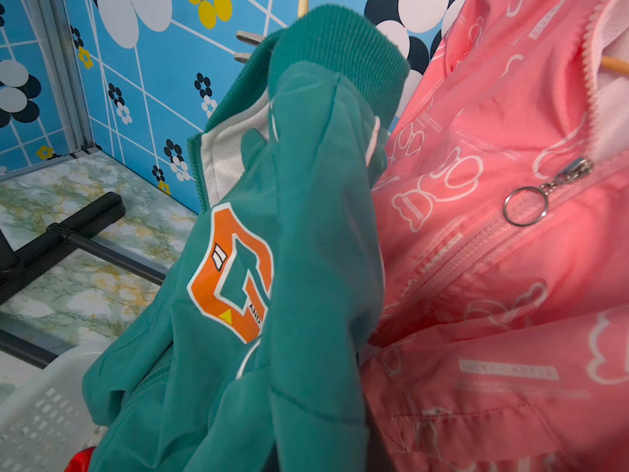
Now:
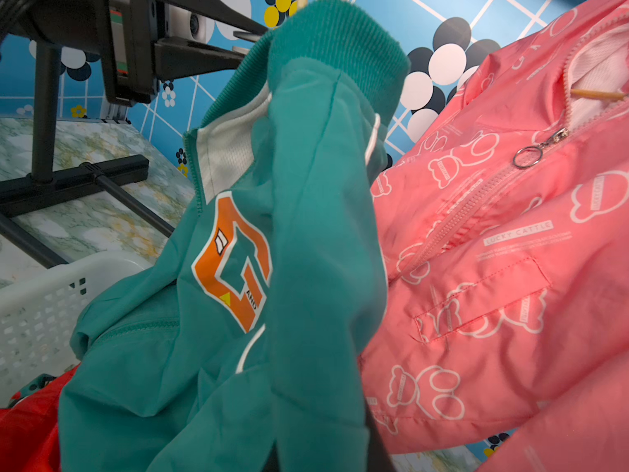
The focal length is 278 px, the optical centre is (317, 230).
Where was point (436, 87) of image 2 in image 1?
[412, 37]
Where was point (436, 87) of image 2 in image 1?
[413, 38]
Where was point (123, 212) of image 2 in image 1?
[105, 265]
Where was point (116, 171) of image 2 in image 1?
[88, 220]
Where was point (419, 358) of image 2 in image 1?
[403, 466]
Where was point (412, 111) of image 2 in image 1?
hidden
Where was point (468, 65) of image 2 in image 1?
out of view
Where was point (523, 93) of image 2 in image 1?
[518, 82]
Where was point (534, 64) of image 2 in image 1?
[540, 6]
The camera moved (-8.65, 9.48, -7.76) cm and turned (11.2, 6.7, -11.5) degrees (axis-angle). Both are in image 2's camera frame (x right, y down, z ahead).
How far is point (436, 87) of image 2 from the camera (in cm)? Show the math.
Match in image 1: (413, 38)
Lens distortion: small, but non-square pixels can throw off triangulation
Depth by eye ~ 46.0 cm
